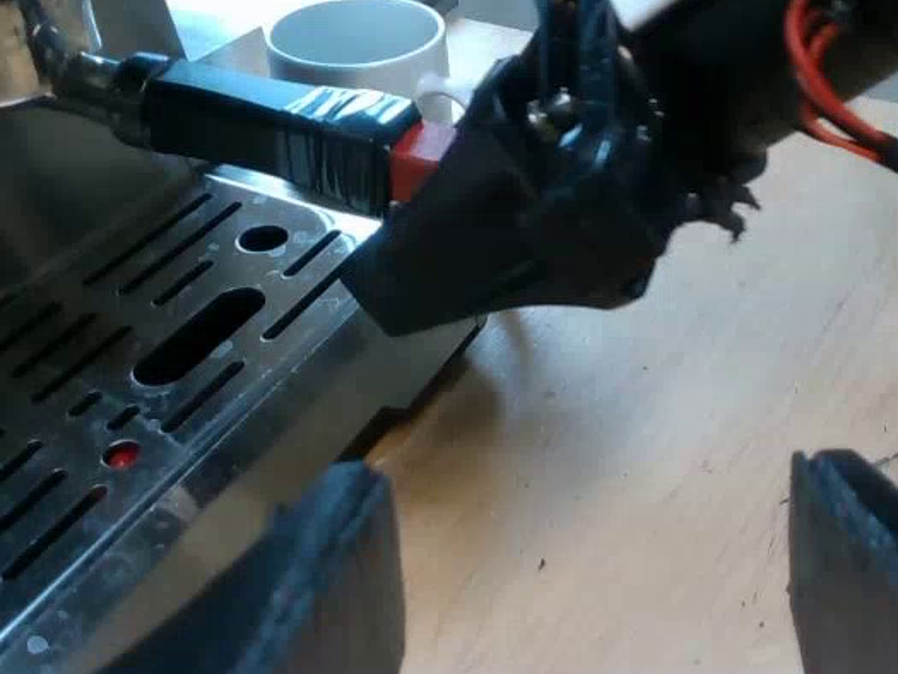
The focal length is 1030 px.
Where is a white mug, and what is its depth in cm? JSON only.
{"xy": [356, 35], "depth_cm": 50.4}
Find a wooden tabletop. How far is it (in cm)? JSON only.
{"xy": [738, 368], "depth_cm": 42.8}
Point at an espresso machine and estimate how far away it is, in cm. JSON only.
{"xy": [70, 79], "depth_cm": 30.4}
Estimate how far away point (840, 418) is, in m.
0.404
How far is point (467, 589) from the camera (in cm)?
34.0
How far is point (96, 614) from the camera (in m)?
0.273
